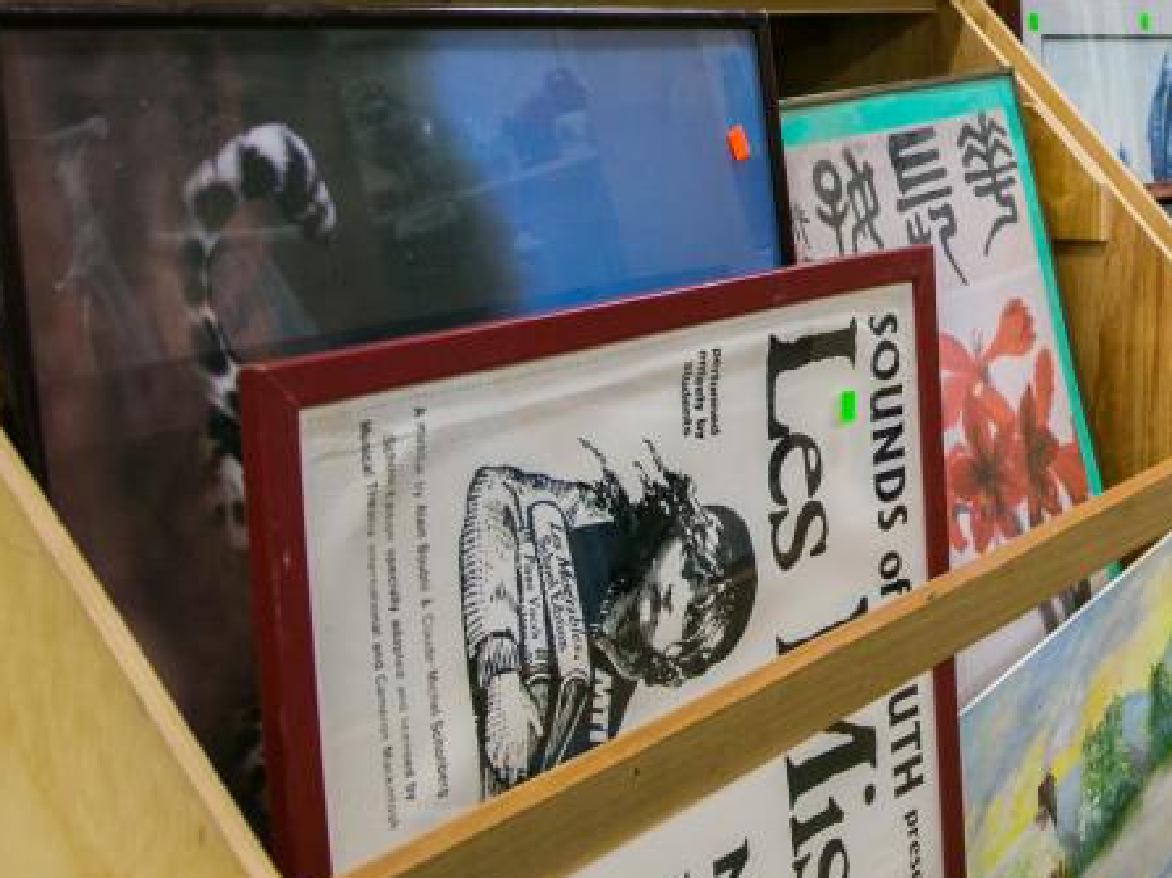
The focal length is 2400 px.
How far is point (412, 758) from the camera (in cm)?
157.0
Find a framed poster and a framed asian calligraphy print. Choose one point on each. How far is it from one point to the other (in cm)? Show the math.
Framed poster: at (583, 627), depth ≈ 167.5 cm
Framed asian calligraphy print: at (981, 300), depth ≈ 228.8 cm
Gap in the image plane ≈ 42.8 cm
Depth gap = 228.8 − 167.5 = 61.3 cm
Straight-line distance = √(gap in the image plane² + depth gap²) = √(42.8² + 61.3²) = 74.8 cm
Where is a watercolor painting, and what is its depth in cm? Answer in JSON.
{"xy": [1084, 829], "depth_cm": 217.2}
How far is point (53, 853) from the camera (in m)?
1.430
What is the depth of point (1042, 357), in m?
2.342
